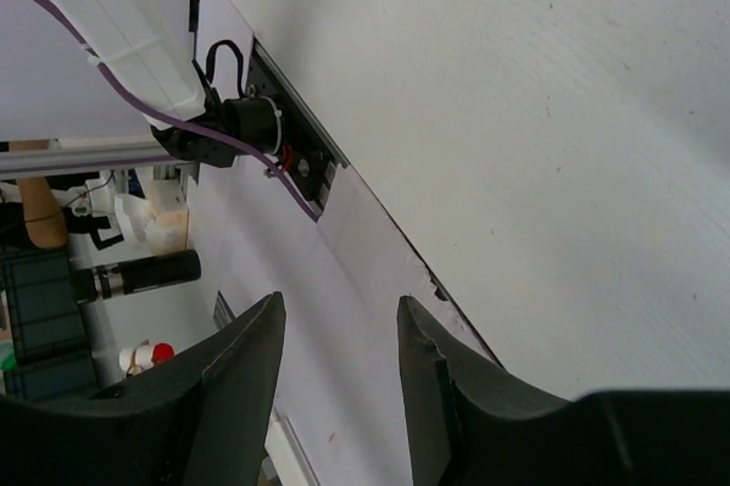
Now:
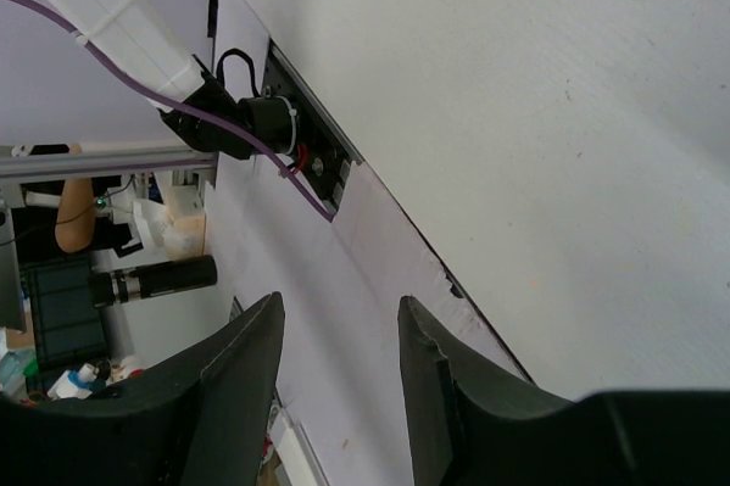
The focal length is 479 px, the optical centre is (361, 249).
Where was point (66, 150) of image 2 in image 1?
[45, 146]
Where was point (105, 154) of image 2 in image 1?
[85, 149]
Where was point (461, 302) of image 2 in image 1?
[445, 305]
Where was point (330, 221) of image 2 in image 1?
[316, 220]
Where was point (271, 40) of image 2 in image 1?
[255, 39]
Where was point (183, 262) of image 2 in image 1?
[166, 257]
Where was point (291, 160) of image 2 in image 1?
[277, 159]
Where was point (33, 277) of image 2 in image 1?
[8, 269]
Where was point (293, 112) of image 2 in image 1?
[278, 113]
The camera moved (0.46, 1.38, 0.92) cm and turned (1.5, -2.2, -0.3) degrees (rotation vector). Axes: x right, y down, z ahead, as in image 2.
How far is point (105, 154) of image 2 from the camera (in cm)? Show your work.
Match in image 1: (85, 149)
Lens distortion: small
Without the rotation = (85, 149) rotated by (-1.5, 2.2, 0.3) degrees = (111, 163)
Shift in y = 163 - 154 = 9 px, too small to triangulate
Depth by eye ≈ 78.1 cm
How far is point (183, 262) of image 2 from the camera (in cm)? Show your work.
Match in image 1: (166, 257)
Lens distortion: small
Without the rotation = (166, 257) rotated by (-1.5, 2.2, 0.3) degrees = (187, 268)
Shift in y = 268 - 262 = 6 px, too small to triangulate
Depth by eye ≈ 96.9 cm
